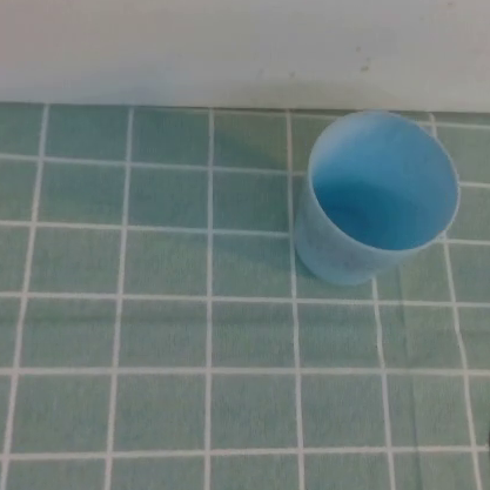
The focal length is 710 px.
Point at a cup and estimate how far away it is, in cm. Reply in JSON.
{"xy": [381, 194], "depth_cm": 44.4}
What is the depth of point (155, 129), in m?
0.469
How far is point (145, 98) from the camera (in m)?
0.449
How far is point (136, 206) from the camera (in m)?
0.443
